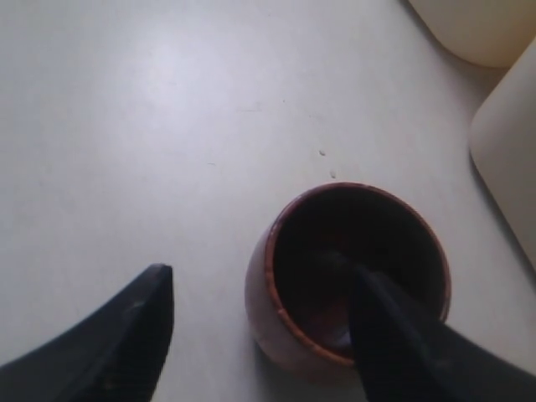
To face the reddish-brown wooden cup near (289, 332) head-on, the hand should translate 0.008 m right and 0.020 m down.
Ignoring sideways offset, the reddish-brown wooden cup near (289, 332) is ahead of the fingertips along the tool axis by 0.008 m.
